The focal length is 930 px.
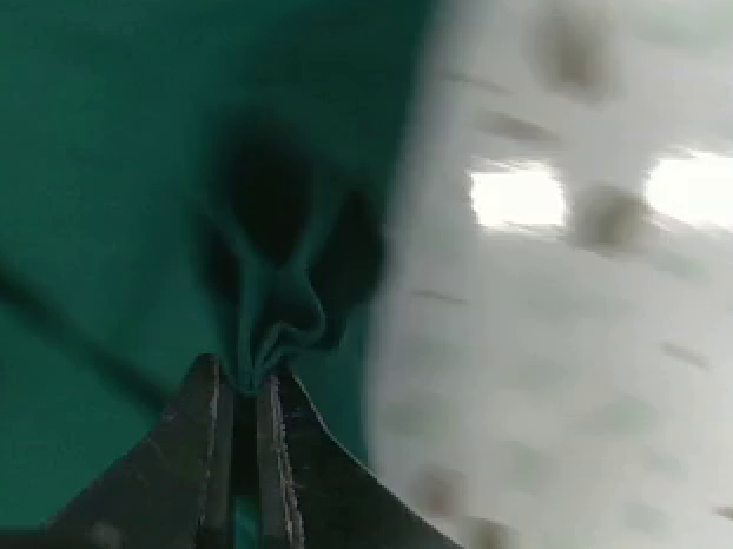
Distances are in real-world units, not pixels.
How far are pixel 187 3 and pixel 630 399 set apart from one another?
15.5 centimetres

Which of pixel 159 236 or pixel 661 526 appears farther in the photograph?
pixel 661 526

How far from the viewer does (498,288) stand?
0.249 m

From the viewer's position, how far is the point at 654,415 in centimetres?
25.7

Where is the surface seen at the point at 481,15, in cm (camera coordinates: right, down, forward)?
(2.6, -6.0, 22.0)

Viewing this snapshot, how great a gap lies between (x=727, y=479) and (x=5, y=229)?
21.1 centimetres

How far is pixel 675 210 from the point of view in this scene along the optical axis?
23.2 cm

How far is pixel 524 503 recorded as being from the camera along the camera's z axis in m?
0.278

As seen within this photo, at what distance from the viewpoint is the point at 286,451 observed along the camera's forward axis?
0.333ft

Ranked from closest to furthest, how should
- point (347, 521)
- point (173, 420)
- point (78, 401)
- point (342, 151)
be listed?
point (347, 521)
point (173, 420)
point (342, 151)
point (78, 401)

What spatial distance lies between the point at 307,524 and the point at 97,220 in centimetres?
18.7

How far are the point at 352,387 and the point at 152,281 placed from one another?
2.59 inches

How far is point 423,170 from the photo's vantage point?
0.239 metres

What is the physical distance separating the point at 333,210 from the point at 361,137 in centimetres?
2.1

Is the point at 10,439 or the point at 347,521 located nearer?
the point at 347,521

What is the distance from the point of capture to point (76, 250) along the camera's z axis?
0.254 meters

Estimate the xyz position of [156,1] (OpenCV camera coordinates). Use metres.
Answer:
(-0.053, -0.069, 0.230)

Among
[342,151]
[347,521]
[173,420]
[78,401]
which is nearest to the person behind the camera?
[347,521]

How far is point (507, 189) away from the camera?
23.7cm

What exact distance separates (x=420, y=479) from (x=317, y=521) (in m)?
0.205

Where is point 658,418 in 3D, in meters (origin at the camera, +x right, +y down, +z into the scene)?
(0.077, 0.038, 0.257)

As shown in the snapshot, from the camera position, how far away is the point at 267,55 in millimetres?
231

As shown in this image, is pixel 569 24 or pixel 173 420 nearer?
pixel 173 420
